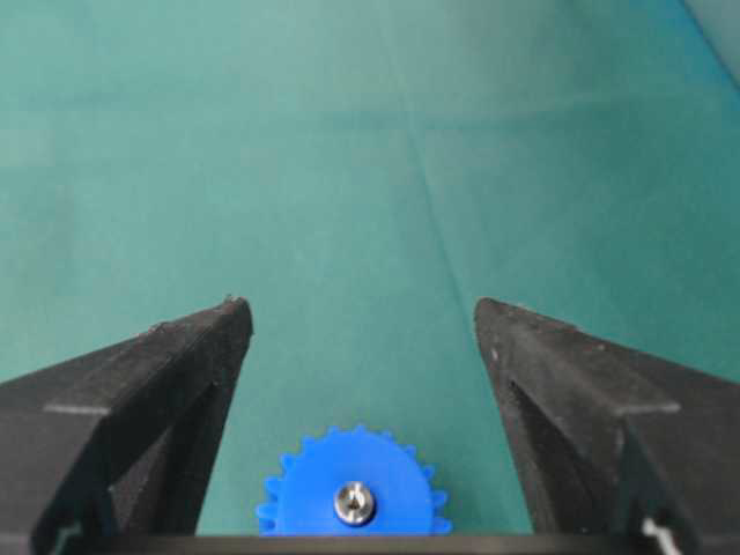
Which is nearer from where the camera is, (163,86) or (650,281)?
(650,281)

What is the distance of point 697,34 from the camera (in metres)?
0.440

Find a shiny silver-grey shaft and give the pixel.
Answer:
(355, 502)

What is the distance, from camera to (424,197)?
0.361 metres

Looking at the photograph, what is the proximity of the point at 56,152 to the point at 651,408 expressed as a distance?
0.337 metres

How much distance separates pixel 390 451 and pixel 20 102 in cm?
26.7

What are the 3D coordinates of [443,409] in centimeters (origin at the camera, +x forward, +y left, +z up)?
(30.3, -3.1, -4.9)

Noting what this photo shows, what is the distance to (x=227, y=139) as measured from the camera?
37.2 cm

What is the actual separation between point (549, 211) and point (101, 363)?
11.33 inches

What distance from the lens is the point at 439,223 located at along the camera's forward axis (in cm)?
35.3

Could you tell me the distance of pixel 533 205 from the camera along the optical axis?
0.363 m

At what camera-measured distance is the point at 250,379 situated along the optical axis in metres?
0.304

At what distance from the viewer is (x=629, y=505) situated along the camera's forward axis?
90 mm

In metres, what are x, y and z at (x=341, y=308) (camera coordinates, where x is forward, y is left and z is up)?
(0.325, 0.010, -0.008)

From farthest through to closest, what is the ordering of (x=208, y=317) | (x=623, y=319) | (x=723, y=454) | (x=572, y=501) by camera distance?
(x=623, y=319), (x=208, y=317), (x=572, y=501), (x=723, y=454)

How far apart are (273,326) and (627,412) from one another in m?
0.237

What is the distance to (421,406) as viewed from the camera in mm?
303

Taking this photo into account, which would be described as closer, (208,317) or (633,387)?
(633,387)
